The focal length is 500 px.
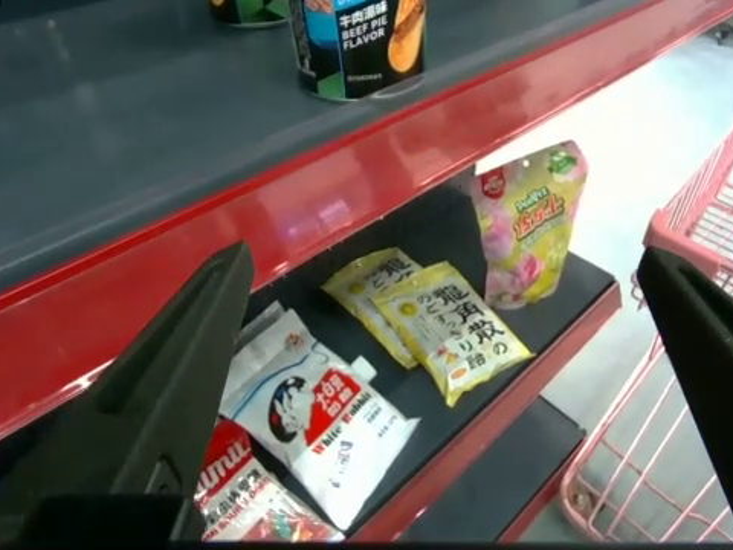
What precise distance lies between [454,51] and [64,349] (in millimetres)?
227

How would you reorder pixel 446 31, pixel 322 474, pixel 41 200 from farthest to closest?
pixel 322 474
pixel 446 31
pixel 41 200

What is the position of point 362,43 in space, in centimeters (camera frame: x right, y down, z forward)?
(-0.1, -10.2, 22.3)

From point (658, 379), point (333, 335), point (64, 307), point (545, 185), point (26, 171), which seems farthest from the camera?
point (658, 379)

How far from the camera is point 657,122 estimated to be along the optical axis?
203.5cm

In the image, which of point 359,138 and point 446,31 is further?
point 446,31

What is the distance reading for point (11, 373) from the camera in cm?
17.2

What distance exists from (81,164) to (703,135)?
238.1 cm

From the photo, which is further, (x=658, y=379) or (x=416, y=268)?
(x=658, y=379)

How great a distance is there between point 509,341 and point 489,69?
42.3 centimetres

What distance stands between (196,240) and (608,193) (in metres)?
1.81

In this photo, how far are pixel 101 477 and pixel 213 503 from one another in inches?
18.37

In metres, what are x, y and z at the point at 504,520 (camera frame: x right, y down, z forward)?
(0.242, 0.429, 0.840)

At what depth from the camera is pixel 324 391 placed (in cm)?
55.9

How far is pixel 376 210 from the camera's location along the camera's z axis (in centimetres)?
23.8

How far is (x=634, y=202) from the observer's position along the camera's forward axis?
1682 millimetres

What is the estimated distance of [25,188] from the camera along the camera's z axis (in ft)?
0.70

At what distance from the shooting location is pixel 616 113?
210.0cm

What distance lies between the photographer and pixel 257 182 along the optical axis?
8.16 inches

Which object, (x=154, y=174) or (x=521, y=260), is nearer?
(x=154, y=174)

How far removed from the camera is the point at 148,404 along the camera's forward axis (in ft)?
0.27

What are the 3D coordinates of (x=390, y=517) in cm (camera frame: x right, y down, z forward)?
(2.6, 25.5, 51.6)

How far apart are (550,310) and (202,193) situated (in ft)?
1.88
